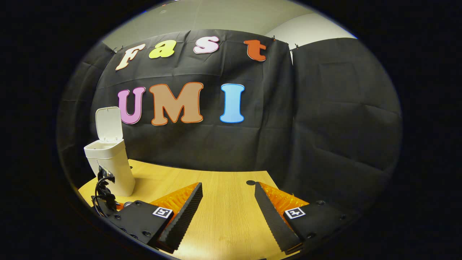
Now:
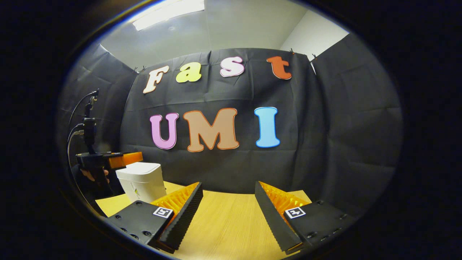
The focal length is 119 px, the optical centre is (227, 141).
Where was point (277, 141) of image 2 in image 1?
[241, 118]
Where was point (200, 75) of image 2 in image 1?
[173, 51]
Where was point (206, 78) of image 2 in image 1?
[178, 54]
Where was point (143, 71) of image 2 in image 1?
[121, 50]
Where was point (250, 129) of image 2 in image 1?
[215, 104]
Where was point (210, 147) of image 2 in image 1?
[174, 120]
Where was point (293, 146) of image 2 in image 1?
[257, 124]
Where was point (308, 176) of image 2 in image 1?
[272, 156]
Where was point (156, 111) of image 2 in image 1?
[125, 86]
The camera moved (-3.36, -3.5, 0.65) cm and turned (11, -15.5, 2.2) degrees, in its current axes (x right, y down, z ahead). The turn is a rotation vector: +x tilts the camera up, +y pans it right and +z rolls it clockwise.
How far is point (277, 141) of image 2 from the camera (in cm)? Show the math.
Same point in image 1: (241, 118)
Lens distortion: small
Corrected for the turn = (241, 118) rotated by (-11, 15.5, -2.2) degrees = (275, 139)
Parallax in x = 275 − 277 = -2 px, too small to triangulate
Estimated depth ≈ 68.4 cm
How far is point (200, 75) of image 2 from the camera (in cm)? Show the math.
Same point in image 1: (173, 51)
Lens distortion: too large to triangulate
Estimated depth ≈ 78.6 cm
